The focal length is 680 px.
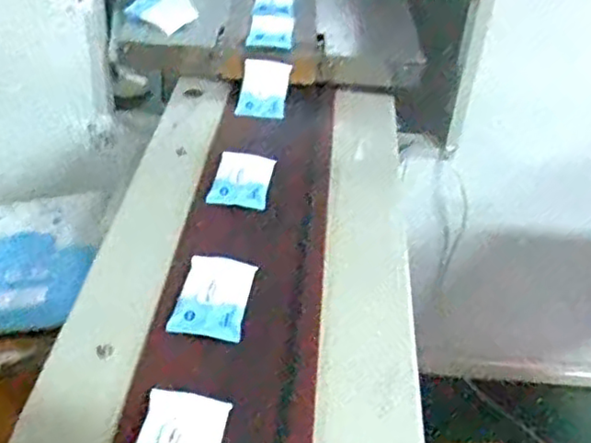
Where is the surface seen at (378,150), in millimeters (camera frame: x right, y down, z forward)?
(192, -166, 1579)

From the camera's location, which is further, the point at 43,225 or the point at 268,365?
the point at 43,225

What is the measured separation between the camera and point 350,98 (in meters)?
1.526

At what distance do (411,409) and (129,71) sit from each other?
1.086 metres

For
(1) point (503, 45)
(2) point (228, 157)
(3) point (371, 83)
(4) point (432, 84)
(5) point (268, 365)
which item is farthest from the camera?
(3) point (371, 83)

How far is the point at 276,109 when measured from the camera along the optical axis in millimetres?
1346

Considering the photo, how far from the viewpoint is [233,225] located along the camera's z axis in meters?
1.015

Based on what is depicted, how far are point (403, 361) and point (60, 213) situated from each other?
921 millimetres

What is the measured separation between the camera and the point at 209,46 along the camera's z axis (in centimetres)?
151.2

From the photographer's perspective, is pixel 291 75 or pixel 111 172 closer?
pixel 291 75

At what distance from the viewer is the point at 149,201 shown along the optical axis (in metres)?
1.055

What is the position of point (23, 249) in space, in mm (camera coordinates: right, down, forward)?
(-513, 53, 1254)

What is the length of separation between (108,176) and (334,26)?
2.084ft

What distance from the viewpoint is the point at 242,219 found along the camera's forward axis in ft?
3.358

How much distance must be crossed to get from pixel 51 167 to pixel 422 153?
0.881 m

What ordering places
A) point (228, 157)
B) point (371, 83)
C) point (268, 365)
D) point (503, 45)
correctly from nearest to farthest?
point (268, 365)
point (503, 45)
point (228, 157)
point (371, 83)

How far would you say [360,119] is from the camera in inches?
60.64

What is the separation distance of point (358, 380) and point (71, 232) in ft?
2.666

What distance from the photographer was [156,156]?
1151 mm

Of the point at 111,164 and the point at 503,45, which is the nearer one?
the point at 503,45

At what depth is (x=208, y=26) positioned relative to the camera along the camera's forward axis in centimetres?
152.9

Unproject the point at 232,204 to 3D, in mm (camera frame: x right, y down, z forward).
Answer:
(-98, -26, 1036)

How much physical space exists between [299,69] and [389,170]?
1.094 feet
